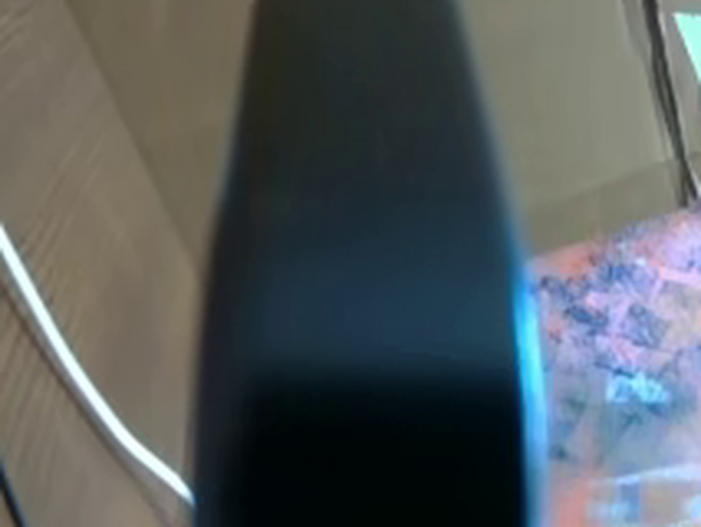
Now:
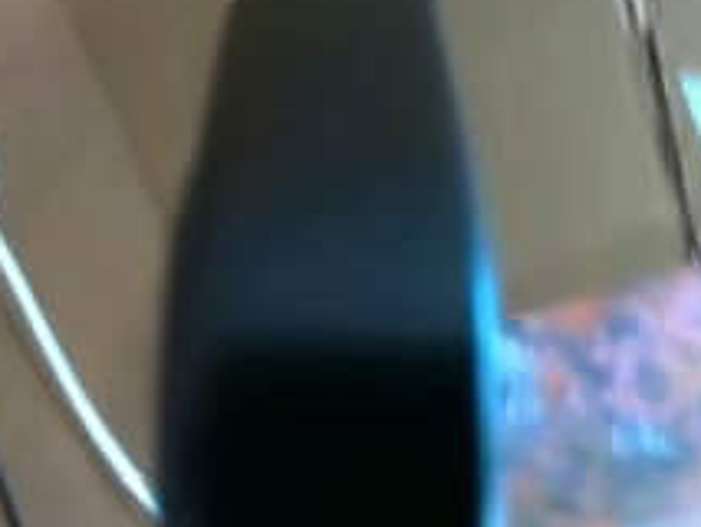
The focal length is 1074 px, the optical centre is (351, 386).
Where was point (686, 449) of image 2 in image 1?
[680, 394]
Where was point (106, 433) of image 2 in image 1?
[91, 383]
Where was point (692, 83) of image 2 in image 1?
[688, 22]
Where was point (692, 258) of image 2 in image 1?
[688, 201]
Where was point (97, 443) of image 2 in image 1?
[81, 392]
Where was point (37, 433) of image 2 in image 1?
[20, 382]
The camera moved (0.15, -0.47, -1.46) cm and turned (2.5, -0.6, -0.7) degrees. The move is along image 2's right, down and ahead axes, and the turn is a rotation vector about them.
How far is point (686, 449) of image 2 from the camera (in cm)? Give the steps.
Same point in image 1: (680, 394)
Lens distortion: small
Corrected for the turn = (680, 394) rotated by (-2.5, 0.6, 0.7) degrees = (692, 445)
Disparity in x = 692 − 686 = 6 px, too small to triangulate
Depth by eye ≈ 108.1 cm
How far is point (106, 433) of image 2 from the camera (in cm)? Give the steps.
Same point in image 1: (91, 383)
Lens distortion: small
Corrected for the turn = (91, 383) rotated by (-2.5, 0.6, 0.7) degrees = (102, 427)
Disparity in y = 427 − 433 = -6 px, too small to triangulate
Depth by eye ≈ 64.5 cm
